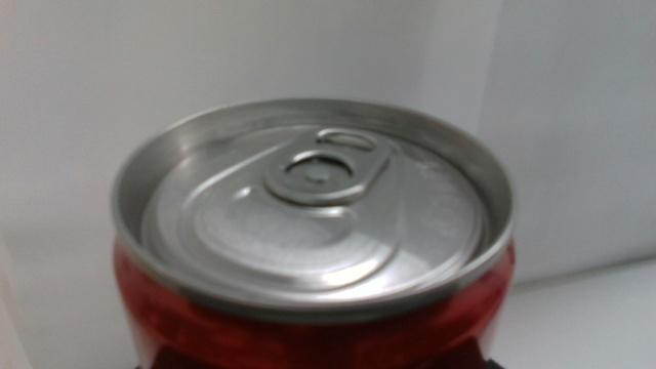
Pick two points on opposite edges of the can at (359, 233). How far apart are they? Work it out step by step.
True span ≈ 16.1 cm
Edge pixels: (117, 233), (510, 233)
Span in the image = 510 − 117 = 393 px
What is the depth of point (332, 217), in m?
0.170
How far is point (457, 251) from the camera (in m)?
0.195
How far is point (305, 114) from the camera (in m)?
0.182
